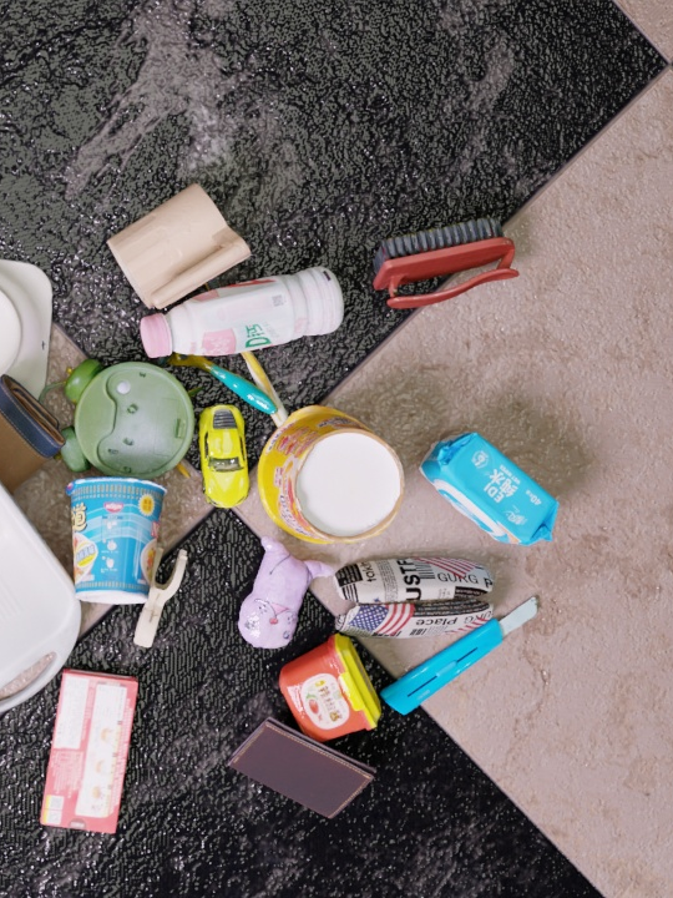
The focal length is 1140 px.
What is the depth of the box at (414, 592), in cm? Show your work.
Edge pixels: (338, 589), (492, 589)
Real span parallel to the image plane ≈ 15.6 cm
Span in pixels = 492 - 338 = 154 px
Depth = focal length · real span / span in pixels = 1140 · 15.6 / 154 = 115.5 cm
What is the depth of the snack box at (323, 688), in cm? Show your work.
Edge pixels: (329, 637), (374, 728)
Real span parallel to the image plane ≈ 10.1 cm
Span in pixels = √((374 - 329)² + (728 - 637)²) = 102 px
Depth = focal length · real span / span in pixels = 1140 · 10.1 / 102 = 112.9 cm
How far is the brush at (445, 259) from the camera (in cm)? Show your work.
Edge pixels: (373, 280), (514, 248)
Real span parallel to the image plane ≈ 14.7 cm
Span in pixels = √((514 - 373)² + (280 - 248)²) = 145 px
Depth = focal length · real span / span in pixels = 1140 · 14.7 / 145 = 115.6 cm
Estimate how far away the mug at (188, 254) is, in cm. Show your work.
Edge pixels: (128, 281), (224, 218)
Real span parallel to the image plane ≈ 11.1 cm
Span in pixels = √((224 - 128)² + (281 - 218)²) = 115 px
Depth = focal length · real span / span in pixels = 1140 · 11.1 / 115 = 110.0 cm
